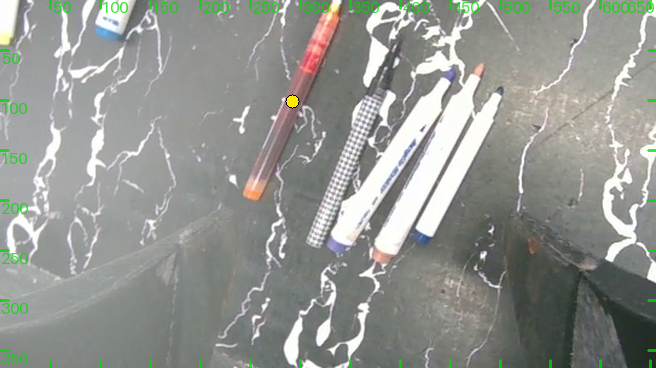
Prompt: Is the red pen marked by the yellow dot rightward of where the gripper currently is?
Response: no

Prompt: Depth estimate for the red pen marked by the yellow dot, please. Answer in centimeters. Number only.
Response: 28.3

